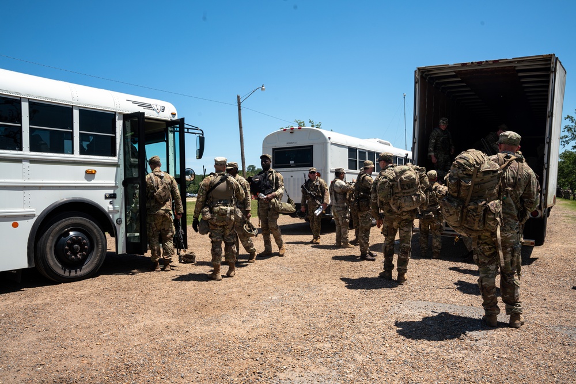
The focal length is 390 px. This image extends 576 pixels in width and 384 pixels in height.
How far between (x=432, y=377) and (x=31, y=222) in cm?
569

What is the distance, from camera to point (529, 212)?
468cm

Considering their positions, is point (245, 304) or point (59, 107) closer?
point (245, 304)

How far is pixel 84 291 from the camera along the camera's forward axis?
5.76m

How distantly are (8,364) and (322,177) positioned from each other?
927cm

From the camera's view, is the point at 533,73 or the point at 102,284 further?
the point at 533,73

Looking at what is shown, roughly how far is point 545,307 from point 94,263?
6.68 m

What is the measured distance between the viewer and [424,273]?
268 inches

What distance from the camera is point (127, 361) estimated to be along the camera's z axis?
11.8ft

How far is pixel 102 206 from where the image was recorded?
659 cm

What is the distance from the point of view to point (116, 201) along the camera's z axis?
22.3ft

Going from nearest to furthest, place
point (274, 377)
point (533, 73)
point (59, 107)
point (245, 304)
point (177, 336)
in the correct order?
point (274, 377)
point (177, 336)
point (245, 304)
point (59, 107)
point (533, 73)

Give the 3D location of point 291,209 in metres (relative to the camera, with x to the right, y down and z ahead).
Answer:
(0.08, 0.39, 8.76)

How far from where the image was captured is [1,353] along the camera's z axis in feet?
12.6

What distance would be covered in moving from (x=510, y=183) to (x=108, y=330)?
4887 millimetres

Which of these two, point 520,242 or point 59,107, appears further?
point 59,107

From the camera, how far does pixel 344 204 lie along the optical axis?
30.6 ft

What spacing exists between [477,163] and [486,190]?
314 mm

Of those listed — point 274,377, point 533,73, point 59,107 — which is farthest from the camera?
point 533,73

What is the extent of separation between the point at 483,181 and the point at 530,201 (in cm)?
72

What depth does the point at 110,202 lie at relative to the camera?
6.74 metres

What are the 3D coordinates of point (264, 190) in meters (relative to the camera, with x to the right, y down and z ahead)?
(-0.50, -0.04, 8.38)

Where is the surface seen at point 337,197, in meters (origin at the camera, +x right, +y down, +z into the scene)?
(1.18, 0.12, 9.39)
